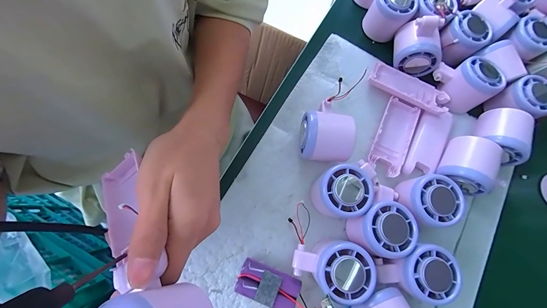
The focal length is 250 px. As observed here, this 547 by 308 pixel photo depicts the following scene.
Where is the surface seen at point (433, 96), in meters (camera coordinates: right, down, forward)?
(0.214, -0.077, 0.338)

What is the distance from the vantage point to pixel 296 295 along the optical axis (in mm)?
266

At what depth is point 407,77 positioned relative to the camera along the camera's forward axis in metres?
0.350

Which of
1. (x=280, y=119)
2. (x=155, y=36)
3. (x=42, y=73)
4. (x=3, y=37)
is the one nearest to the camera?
(x=3, y=37)

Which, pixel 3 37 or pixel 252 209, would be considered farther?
pixel 252 209

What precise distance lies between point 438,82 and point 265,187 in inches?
10.88

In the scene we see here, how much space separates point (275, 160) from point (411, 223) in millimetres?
161

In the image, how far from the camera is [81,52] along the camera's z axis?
18.2 centimetres

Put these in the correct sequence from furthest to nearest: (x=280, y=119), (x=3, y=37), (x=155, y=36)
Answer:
(x=280, y=119)
(x=155, y=36)
(x=3, y=37)

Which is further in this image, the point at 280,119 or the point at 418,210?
the point at 280,119

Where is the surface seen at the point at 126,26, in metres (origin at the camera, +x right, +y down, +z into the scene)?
(-0.112, -0.097, 0.192)

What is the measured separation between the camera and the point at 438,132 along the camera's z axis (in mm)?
330

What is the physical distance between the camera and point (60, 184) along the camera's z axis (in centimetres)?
30.0

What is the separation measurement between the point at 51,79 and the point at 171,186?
0.114 metres

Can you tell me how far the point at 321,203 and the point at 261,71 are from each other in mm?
370

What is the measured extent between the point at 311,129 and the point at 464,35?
0.259 meters

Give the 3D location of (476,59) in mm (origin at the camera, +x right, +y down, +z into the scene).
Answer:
(265, -124, 330)

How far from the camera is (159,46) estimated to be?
0.225m

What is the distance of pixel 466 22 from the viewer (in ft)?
1.122

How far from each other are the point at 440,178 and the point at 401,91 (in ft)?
0.403

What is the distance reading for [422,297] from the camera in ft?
0.790

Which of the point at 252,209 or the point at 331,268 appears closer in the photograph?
the point at 331,268

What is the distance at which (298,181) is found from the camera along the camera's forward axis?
30.7cm
